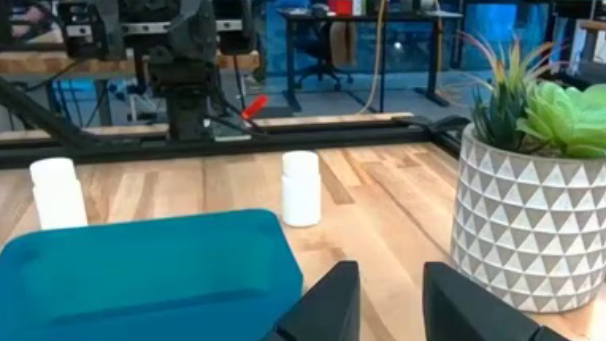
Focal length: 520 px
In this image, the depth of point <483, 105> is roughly 40.5 cm.
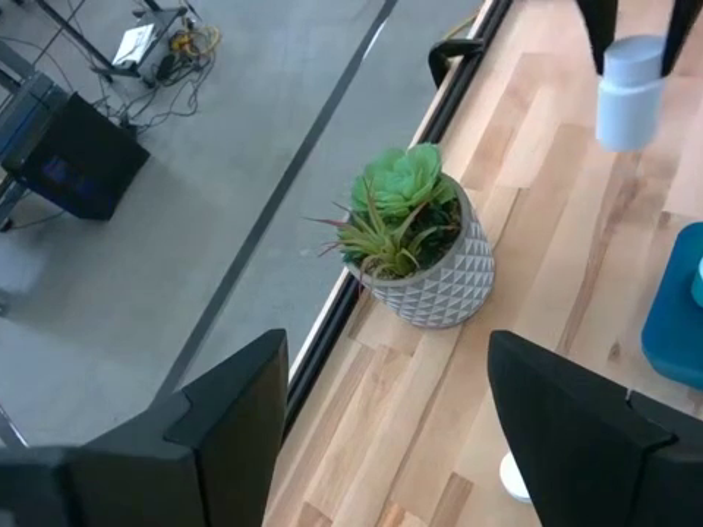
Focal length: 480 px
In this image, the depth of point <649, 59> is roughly 30.2 cm.
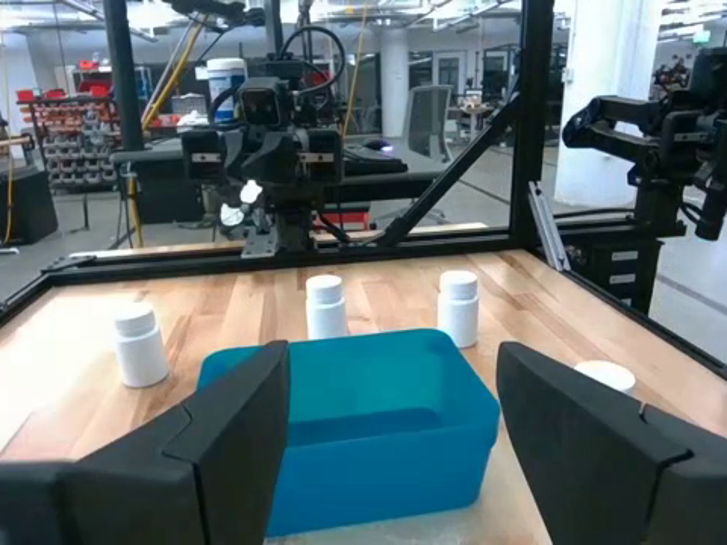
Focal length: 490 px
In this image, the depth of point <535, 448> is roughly 8.9 cm.
